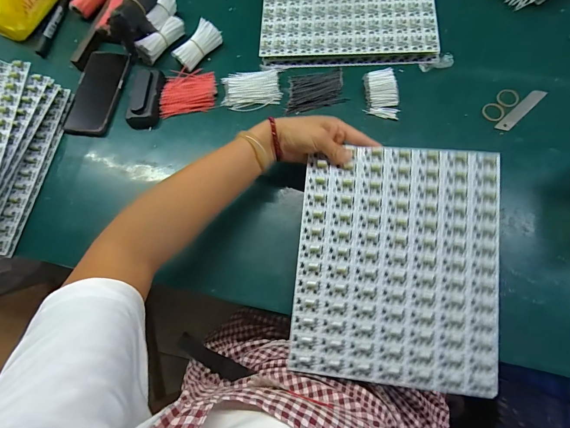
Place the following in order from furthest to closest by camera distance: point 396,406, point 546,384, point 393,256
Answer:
point 546,384 > point 396,406 > point 393,256

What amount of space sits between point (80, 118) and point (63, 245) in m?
0.240

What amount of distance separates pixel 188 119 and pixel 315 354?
40.3 cm

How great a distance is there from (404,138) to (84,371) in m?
0.463

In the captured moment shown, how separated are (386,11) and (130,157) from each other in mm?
487

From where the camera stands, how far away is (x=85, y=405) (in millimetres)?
186

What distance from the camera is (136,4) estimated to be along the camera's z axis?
0.490 m

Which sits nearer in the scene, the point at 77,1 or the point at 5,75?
the point at 5,75

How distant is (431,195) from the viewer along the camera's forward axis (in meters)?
0.385

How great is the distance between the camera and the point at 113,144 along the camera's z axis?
1.613 feet

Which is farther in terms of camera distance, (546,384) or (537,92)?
(546,384)

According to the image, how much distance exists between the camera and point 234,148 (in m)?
0.369

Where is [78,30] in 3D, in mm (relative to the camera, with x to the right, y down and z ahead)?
(-399, -354, 580)

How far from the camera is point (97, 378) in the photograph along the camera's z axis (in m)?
0.202

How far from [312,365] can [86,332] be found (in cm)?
25.4

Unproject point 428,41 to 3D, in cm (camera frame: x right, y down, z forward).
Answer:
(22.9, -27.5, 48.1)

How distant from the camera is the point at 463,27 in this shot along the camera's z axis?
0.514 meters

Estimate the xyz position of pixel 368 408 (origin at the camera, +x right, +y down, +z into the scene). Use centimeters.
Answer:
(10.0, 23.3, 36.1)

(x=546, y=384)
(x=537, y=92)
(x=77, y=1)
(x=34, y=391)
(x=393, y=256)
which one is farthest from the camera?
(x=546, y=384)

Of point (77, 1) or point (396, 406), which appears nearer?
point (396, 406)

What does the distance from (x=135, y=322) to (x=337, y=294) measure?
0.748 ft

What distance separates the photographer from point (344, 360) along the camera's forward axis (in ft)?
1.205

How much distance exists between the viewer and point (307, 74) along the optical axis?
503mm
